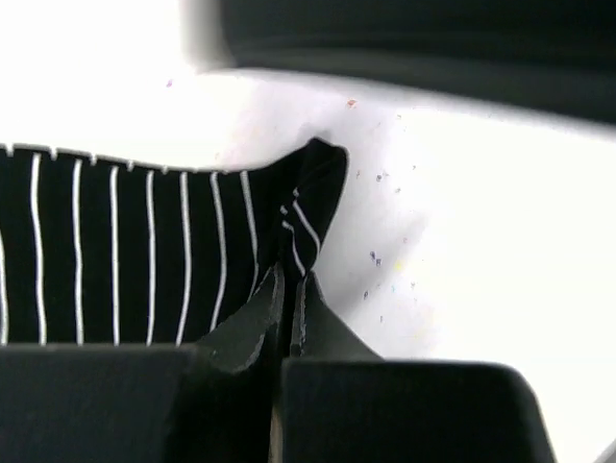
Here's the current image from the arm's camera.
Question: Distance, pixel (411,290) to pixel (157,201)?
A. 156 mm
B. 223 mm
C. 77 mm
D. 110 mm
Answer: D.

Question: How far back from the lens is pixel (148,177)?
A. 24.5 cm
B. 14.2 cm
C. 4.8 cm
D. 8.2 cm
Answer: B.

